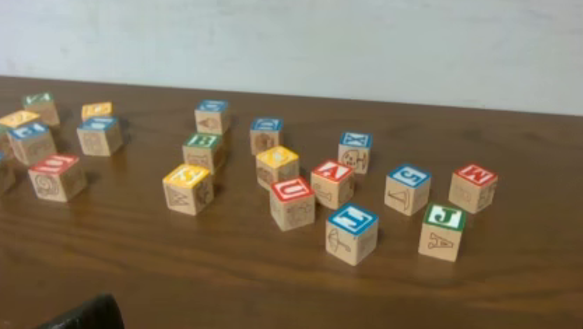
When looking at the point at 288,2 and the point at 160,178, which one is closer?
the point at 160,178

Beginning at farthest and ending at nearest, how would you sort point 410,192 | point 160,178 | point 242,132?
point 242,132 > point 160,178 > point 410,192

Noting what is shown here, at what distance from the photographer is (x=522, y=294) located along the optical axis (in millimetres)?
307

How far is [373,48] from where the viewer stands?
1.899 ft

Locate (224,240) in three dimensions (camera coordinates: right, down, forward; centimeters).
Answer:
(-5.3, 6.1, 37.4)

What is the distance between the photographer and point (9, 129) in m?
0.489

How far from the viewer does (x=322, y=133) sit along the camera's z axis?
531 millimetres

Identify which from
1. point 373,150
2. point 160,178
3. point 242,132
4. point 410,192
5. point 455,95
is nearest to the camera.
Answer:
point 410,192

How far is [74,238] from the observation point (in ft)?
1.260

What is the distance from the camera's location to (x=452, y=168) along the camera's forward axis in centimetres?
45.6

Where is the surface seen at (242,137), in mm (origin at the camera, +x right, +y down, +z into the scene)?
(-53, -30, 525)

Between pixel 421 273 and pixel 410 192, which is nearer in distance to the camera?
pixel 421 273

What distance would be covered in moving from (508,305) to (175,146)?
0.368 metres

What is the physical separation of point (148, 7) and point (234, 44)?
0.384 ft

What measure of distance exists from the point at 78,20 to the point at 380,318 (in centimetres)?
57.0

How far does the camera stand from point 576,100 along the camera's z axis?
55.5 cm

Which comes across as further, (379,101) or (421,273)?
(379,101)

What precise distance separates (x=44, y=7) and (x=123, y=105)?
0.588ft

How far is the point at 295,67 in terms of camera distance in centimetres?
61.4

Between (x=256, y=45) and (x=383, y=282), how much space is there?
39.0cm

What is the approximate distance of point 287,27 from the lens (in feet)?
1.933

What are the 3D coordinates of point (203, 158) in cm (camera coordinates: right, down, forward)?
(-8.3, -0.5, 44.9)

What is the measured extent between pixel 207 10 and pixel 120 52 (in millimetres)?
145
